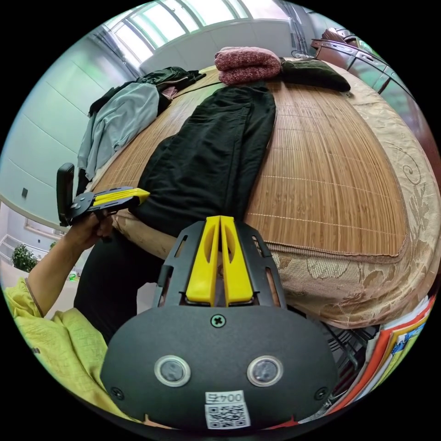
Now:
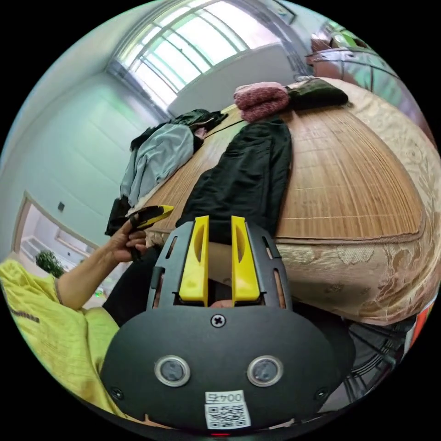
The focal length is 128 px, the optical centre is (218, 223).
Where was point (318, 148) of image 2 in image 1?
[305, 129]
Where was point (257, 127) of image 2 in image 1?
[235, 91]
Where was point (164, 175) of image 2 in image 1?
[122, 141]
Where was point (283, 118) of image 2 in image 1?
[268, 87]
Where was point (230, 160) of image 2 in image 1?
[195, 126]
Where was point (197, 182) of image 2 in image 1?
[155, 151]
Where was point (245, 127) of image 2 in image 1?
[221, 89]
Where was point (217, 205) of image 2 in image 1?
[173, 187]
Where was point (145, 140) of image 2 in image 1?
[106, 102]
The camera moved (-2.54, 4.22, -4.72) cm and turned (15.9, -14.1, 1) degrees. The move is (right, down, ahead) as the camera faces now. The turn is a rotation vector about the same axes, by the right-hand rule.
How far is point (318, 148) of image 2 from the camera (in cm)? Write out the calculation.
Same point in image 1: (305, 129)
Lens distortion: too large to triangulate
Estimated depth ~ 24.5 cm
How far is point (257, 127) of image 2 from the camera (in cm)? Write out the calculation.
Same point in image 1: (235, 91)
Lens distortion: too large to triangulate
Estimated depth ~ 41.3 cm
